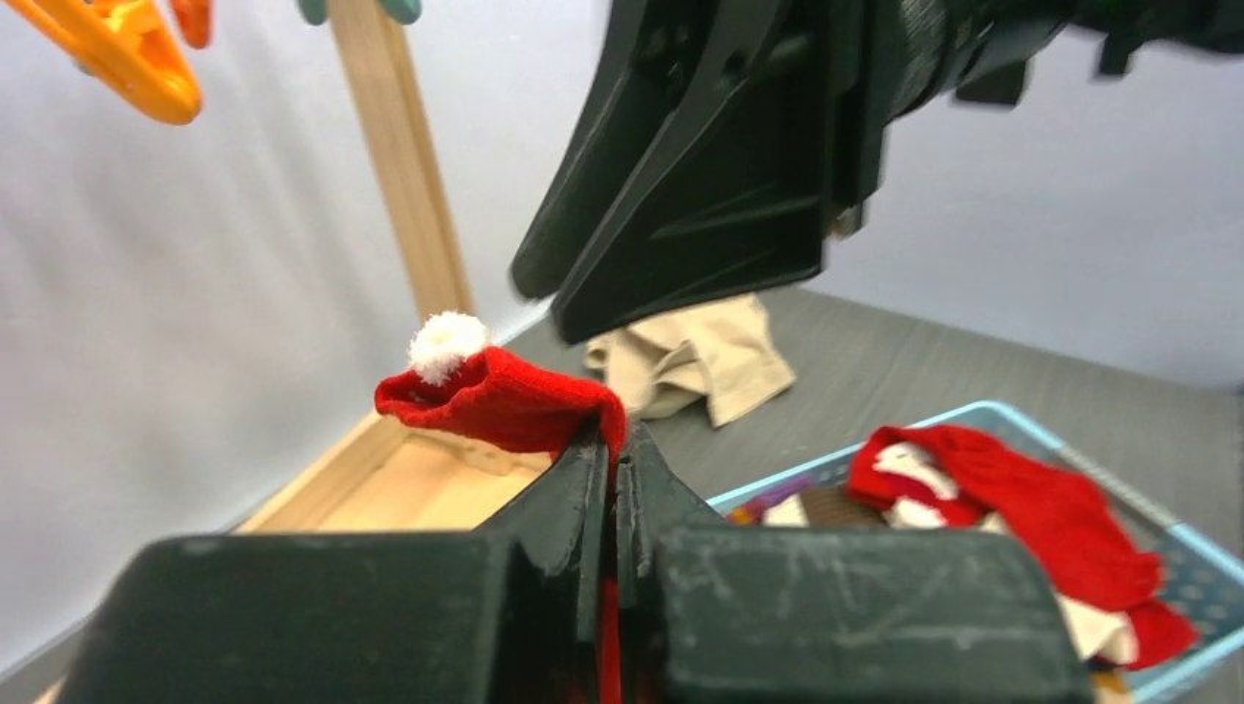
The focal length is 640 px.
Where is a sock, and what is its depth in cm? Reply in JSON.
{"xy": [477, 395], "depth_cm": 11.5}
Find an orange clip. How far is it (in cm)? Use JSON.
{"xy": [110, 33], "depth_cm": 14.0}
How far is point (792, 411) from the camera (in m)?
0.641
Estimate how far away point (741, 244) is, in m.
0.182
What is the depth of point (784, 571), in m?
0.033
